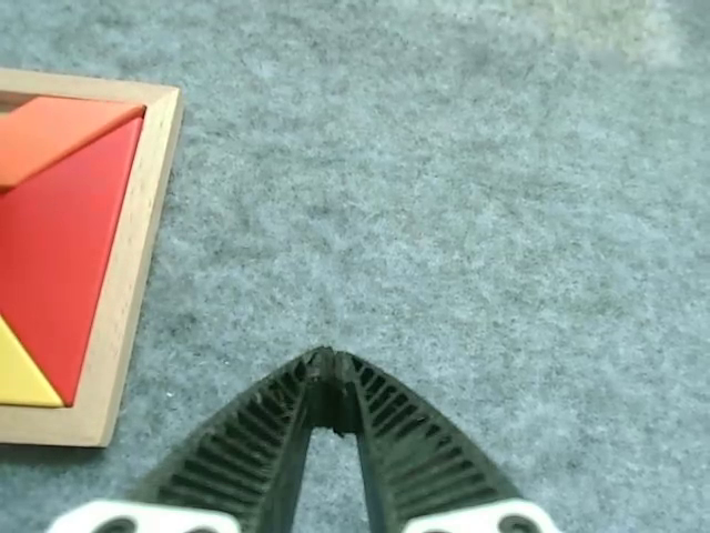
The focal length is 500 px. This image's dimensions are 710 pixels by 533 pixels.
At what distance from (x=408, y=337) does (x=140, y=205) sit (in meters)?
0.10

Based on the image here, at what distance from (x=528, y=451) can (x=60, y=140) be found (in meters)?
0.18

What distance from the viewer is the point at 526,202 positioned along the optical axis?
0.621ft

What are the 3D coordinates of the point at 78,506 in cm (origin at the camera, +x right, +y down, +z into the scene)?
(-8.1, 6.7, 13.9)

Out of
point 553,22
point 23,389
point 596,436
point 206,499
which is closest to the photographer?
point 206,499

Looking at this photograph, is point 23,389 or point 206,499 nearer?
point 206,499

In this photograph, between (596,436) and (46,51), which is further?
(46,51)

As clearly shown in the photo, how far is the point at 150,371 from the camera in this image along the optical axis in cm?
15.3

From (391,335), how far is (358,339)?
0.035ft

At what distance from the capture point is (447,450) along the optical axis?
0.09 metres

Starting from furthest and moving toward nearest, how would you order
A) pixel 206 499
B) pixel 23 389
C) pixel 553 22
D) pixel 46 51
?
pixel 553 22, pixel 46 51, pixel 23 389, pixel 206 499

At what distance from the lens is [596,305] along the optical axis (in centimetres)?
17.8

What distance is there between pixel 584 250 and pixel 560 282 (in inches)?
0.66

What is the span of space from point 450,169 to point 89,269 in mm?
128

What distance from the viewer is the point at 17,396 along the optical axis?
13.8 cm

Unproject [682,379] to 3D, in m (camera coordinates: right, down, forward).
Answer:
(0.108, 0.039, 0.172)

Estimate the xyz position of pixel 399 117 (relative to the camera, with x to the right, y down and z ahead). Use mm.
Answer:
(12, -59, 196)

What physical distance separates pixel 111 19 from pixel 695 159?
0.790ft

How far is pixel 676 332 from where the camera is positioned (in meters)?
0.18

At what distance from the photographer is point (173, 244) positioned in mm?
168

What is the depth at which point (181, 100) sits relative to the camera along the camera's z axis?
7.09 inches

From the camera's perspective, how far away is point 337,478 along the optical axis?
14.9cm

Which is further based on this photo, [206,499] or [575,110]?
[575,110]
